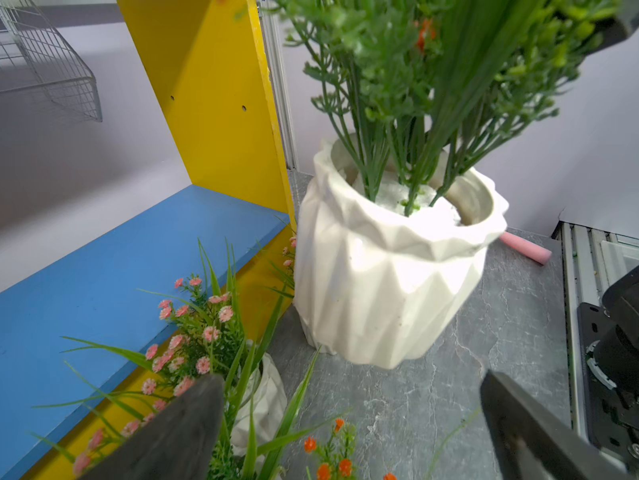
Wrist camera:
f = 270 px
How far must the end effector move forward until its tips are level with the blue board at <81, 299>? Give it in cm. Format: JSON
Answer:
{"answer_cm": 15.6}
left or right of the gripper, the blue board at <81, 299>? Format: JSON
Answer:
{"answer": "left"}
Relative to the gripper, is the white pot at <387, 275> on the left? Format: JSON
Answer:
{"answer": false}
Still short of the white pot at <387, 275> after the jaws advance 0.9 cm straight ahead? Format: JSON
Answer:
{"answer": true}
